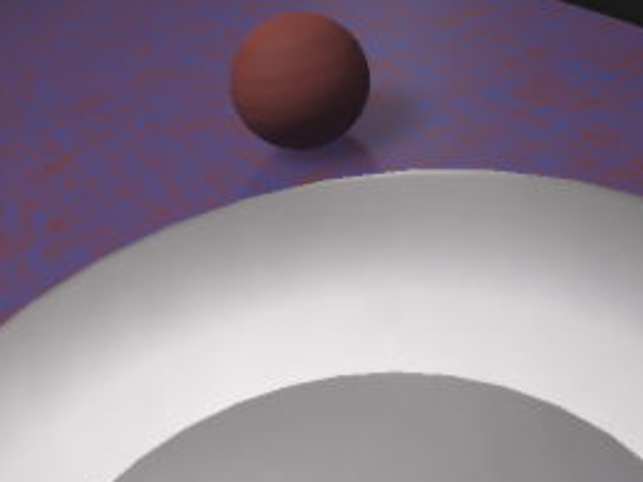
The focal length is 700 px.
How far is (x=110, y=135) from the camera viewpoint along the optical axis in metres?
0.29

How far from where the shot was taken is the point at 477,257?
0.16 meters

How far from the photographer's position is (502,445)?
12.7cm

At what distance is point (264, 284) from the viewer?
0.17 meters

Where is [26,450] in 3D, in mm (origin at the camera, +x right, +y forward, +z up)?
(-67, 145, -45)

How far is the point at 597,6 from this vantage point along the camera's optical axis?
621mm

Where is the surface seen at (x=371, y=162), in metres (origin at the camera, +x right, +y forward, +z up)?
(0.016, 0.224, 0.025)

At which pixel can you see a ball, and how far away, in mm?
(299, 80), 208 mm

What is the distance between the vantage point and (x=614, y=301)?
13.9 cm

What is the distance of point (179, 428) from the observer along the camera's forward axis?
0.15 m

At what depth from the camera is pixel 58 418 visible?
0.493 ft
